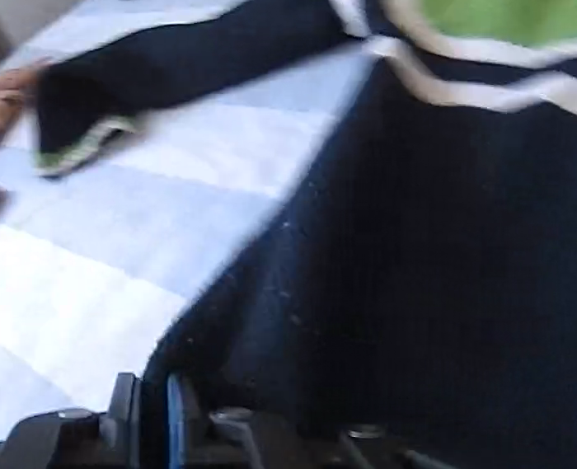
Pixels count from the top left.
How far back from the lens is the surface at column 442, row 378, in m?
Roughly 0.161m.
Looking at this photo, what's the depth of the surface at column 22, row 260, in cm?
Depth: 31.8cm.
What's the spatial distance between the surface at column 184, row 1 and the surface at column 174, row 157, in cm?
Somewhere around 23.3cm.
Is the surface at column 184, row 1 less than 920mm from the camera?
Yes.
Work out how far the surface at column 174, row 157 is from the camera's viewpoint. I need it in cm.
I'd say 33.2cm.
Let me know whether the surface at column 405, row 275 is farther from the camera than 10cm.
Yes.
